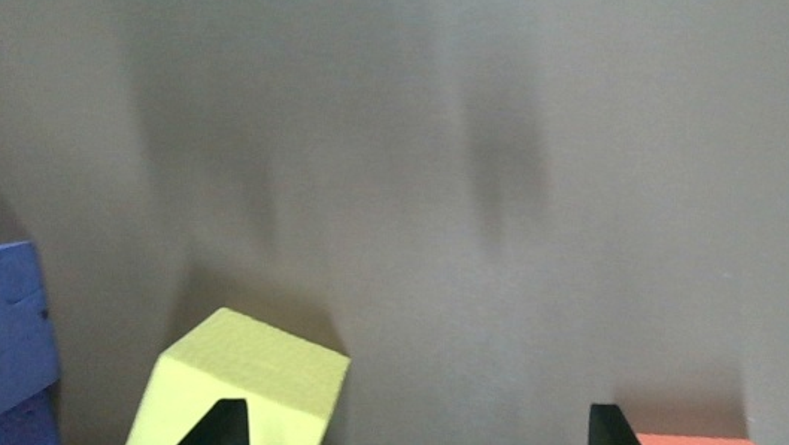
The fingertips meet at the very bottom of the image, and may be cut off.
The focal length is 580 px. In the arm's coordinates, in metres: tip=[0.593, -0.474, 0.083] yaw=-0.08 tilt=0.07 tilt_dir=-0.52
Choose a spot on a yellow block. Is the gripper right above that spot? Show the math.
Yellow block: pixel (260, 400)
Spot straight below the gripper: (421, 333)
Gap right in the image: about -0.052 m
Gap up in the image: about 0.000 m
Image right, in the arm's axes = (cos(yaw), sin(yaw)) = (cos(-0.08), sin(-0.08)) = (0.997, -0.080)
Image up, in the arm's axes = (-sin(yaw), cos(yaw)) = (0.080, 0.997)
Move = gap right * image right + gap up * image up = -0.052 * (0.997, -0.080) + 0.000 * (0.080, 0.997) = (-0.052, 0.004) m
Target = tip + move = (0.593, -0.474) + (-0.052, 0.004) = (0.541, -0.470) m
Length of the move = sqrt((-0.052)^2 + 0.004^2) = 0.052 m
Lined up (within 0.02 m)? 0.052 >= 0.02, so no
